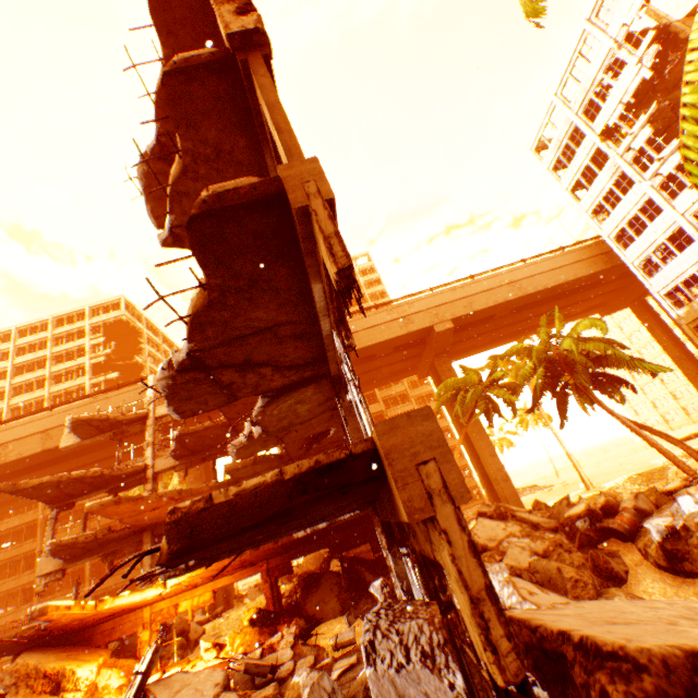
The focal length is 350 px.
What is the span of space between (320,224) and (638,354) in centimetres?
8508

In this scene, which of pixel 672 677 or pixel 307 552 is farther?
pixel 307 552

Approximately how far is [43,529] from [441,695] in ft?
166

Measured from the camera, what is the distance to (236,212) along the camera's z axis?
3703 millimetres

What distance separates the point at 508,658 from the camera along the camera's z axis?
194 centimetres

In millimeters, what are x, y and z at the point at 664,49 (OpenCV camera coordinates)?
(23536, -22317, 26016)

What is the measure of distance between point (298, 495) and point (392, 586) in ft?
33.6

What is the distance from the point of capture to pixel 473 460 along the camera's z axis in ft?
103

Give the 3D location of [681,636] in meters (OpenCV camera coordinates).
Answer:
(2.74, 2.37, 2.88)

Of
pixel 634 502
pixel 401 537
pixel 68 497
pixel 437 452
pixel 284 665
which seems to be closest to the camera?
pixel 437 452

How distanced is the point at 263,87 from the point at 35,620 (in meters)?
15.8

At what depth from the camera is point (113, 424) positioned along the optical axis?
19.2 m

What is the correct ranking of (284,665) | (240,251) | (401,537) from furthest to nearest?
(284,665) → (401,537) → (240,251)

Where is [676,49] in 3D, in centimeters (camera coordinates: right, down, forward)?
(2380, -2174, 2534)

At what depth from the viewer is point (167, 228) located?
7113mm

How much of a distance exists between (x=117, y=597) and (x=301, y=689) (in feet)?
36.9

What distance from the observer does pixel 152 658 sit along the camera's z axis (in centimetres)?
775

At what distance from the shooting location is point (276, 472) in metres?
2.76

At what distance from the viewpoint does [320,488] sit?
107 inches

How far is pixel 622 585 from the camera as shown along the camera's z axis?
8.84 metres

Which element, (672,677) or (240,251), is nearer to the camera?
(672,677)

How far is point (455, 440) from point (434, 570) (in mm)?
52322

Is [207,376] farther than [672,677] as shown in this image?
Yes
